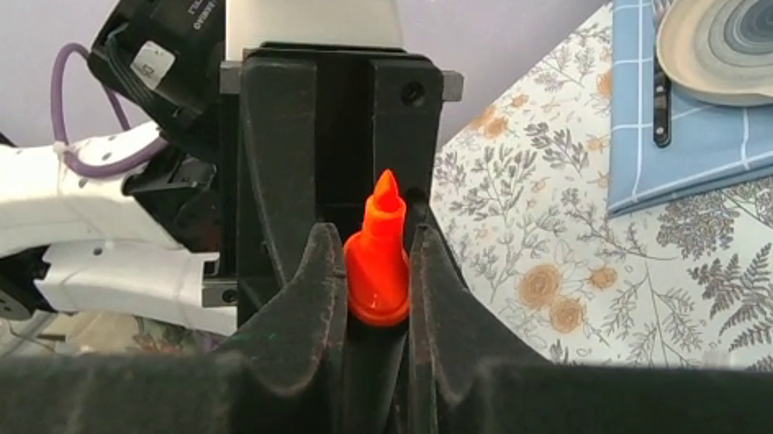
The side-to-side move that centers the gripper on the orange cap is 1 mm left.
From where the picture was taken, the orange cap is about 127 mm away.
